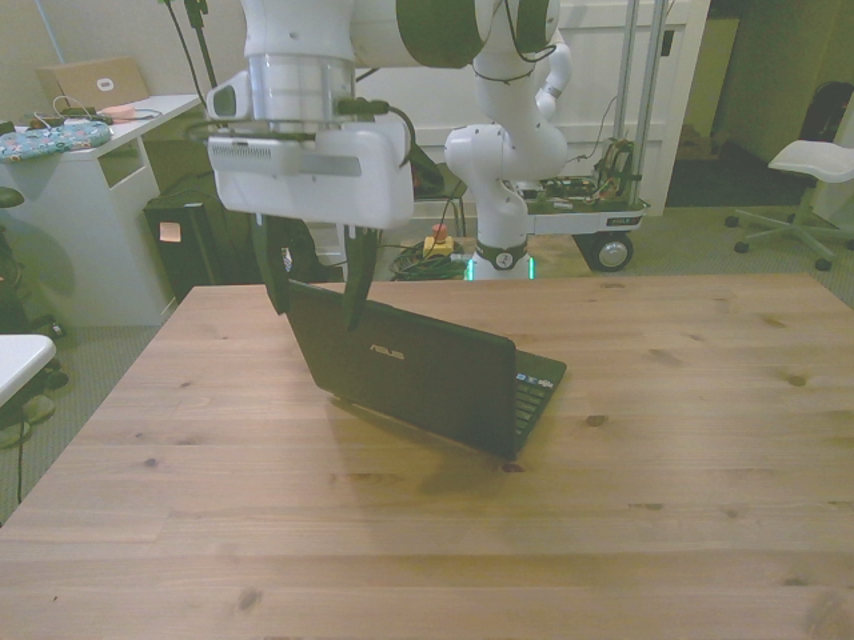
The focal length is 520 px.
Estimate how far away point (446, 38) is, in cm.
41.5
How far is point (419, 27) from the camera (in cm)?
41.3
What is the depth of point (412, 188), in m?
0.415
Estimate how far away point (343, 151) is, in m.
0.401
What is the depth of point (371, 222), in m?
0.408
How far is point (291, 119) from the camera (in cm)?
39.3
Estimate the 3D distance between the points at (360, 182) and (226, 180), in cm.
15.3
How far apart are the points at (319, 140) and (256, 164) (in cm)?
7.8
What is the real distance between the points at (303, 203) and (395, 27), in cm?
16.1
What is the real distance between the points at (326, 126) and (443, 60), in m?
0.117
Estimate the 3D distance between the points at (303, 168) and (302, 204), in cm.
2.9
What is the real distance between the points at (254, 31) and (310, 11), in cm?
4.6
